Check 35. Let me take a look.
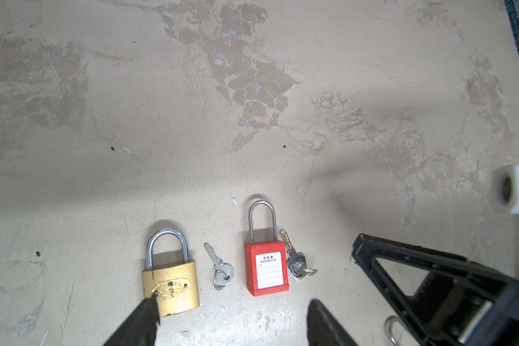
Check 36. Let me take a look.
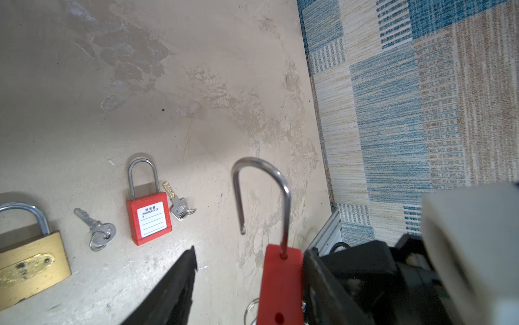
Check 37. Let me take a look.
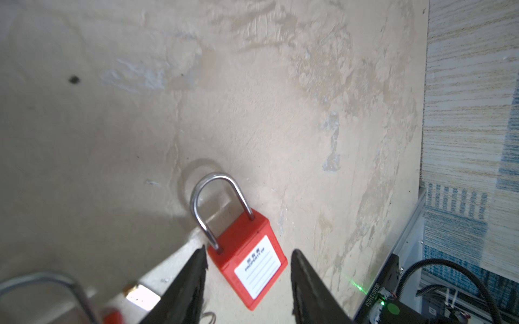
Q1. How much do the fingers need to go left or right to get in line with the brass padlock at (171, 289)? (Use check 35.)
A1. About 5.3 centimeters to the left.

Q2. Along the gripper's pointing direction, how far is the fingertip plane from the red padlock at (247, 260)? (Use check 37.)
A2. 1.0 centimeters along the approach axis.

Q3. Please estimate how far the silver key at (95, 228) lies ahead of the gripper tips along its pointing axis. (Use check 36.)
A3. Around 7.6 centimeters to go.

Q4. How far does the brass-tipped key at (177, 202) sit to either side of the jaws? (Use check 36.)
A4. It's 9.5 centimeters to the left.

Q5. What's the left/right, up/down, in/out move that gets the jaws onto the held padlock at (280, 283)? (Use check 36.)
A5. 1.7 centimeters to the right, 0.8 centimeters down and 0.6 centimeters back, gripper frame.

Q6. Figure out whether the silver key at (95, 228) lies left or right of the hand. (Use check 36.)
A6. From what I can see, left.

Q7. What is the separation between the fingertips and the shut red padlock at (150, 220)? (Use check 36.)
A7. Distance is 15.7 centimeters.

